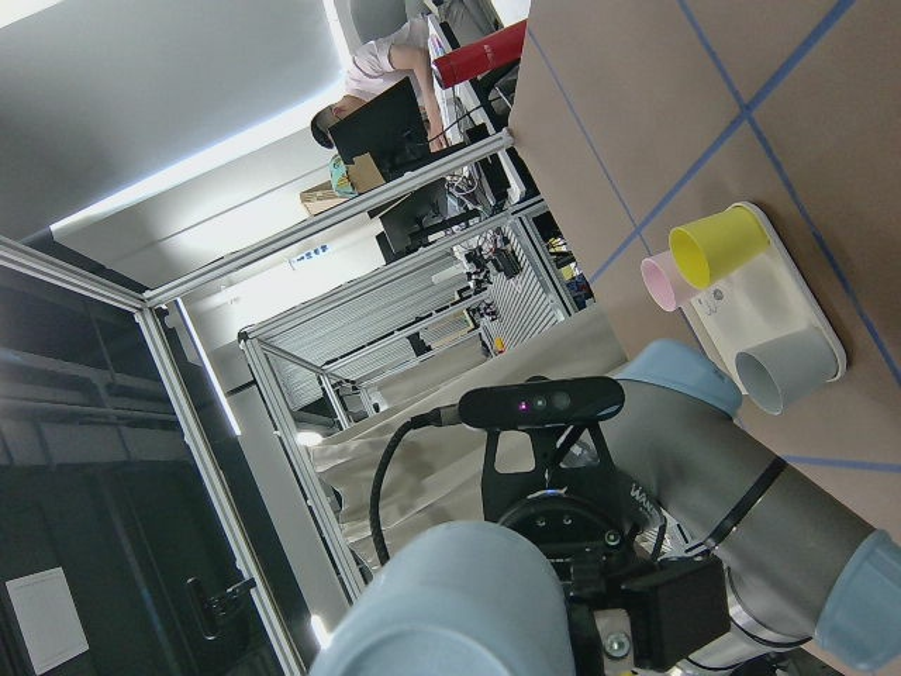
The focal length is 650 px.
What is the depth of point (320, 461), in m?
1.952
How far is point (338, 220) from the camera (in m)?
1.467
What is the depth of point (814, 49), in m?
0.534
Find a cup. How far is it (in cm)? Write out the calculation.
Position in the image: (714, 245)
Endpoints: (678, 264), (759, 223)
Size in pixels = √((759 - 678)² + (264 - 223)²) = 91 px
Actual size ≈ 9.7 cm
Distance = focal length · actual size / size in pixels = 650 · 9.7 / 91 = 69.3 cm
